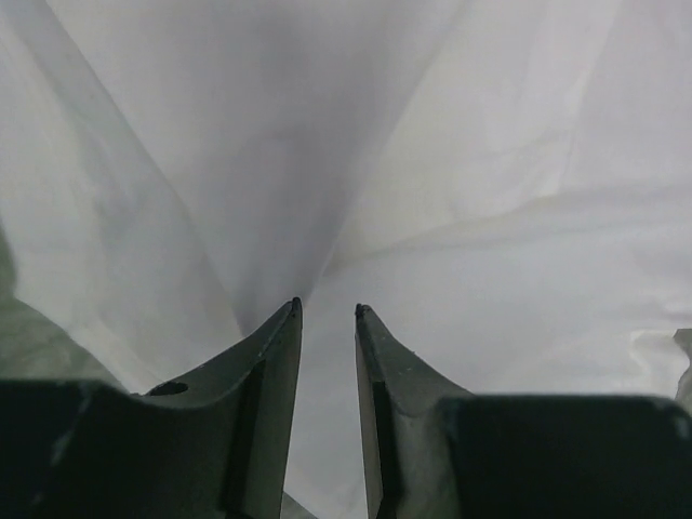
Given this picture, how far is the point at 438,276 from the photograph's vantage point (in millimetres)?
204

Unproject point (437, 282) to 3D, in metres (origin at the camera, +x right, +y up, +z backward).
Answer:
(0.045, -0.010, -0.206)

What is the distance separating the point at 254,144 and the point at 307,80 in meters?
0.03

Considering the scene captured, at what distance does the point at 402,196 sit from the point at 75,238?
0.13 metres

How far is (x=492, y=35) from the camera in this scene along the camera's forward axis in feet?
0.56

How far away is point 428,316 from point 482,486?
18.4 cm

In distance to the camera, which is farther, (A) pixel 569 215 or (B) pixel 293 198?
(A) pixel 569 215

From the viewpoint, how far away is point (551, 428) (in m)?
0.03

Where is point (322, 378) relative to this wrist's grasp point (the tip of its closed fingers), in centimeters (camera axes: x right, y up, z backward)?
(-0.5, -3.9, -5.6)

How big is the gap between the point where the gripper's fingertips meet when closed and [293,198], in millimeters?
51

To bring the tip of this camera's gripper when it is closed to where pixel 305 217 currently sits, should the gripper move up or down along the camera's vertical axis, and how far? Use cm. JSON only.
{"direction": "up", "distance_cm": 3.6}

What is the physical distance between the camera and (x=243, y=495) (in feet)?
0.26

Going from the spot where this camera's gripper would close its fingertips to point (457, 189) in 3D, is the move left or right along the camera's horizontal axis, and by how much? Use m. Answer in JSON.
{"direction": "right", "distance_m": 0.057}

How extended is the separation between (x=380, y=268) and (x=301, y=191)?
51 millimetres

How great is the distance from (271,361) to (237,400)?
29 mm

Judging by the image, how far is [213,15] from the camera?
14.1cm

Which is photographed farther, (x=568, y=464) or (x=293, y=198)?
(x=293, y=198)

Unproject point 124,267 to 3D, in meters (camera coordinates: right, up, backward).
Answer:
(-0.084, -0.002, -0.161)

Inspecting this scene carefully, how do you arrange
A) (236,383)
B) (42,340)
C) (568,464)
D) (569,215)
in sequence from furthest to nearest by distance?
(569,215)
(42,340)
(236,383)
(568,464)

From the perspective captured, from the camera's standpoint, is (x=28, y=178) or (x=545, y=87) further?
(x=545, y=87)

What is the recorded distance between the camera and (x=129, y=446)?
0.04m

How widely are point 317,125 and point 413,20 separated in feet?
0.18

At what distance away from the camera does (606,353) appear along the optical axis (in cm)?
26.1

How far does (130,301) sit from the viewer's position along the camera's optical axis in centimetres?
16.6

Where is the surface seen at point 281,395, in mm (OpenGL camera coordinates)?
(-17, -37, -116)

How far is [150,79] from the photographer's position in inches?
5.59

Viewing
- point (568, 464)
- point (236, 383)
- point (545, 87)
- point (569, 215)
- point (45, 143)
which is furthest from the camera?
point (569, 215)
